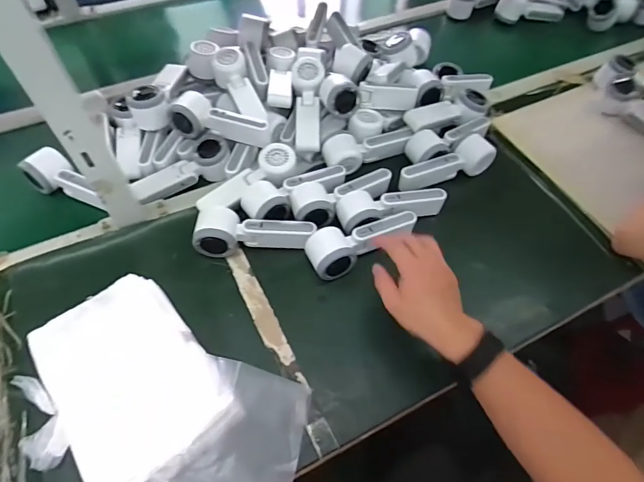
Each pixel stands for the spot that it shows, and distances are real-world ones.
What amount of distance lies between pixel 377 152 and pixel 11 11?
19.06 inches

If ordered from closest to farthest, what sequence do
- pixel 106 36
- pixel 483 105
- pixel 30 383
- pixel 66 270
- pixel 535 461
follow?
1. pixel 535 461
2. pixel 30 383
3. pixel 66 270
4. pixel 483 105
5. pixel 106 36

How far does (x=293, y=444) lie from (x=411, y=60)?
0.69m

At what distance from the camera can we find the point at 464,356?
1.330 ft

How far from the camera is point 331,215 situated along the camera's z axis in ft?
1.97

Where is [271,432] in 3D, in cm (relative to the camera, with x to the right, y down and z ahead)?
(-5.6, 21.1, 43.8)

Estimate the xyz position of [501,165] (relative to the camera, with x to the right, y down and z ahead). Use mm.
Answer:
(297, -124, 667)

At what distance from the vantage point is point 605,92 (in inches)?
30.73

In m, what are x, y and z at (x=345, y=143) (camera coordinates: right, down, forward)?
(0.039, -0.157, 0.657)

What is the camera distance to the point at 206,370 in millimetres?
455

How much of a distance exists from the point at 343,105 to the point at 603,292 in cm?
46.8

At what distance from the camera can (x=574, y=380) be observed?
120.6 centimetres

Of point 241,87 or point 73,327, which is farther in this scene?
point 241,87

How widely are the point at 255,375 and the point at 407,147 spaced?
0.44 m

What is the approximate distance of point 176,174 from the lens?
2.115 feet

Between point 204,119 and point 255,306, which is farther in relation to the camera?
point 204,119

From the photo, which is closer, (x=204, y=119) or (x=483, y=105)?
(x=204, y=119)

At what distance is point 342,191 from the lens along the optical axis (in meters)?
0.60

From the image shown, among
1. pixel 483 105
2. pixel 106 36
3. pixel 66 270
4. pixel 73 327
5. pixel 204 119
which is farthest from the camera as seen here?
pixel 106 36

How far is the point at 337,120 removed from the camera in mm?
704

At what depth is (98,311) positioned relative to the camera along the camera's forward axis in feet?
1.61

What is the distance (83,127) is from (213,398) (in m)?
0.34

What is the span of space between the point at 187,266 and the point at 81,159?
0.612 feet
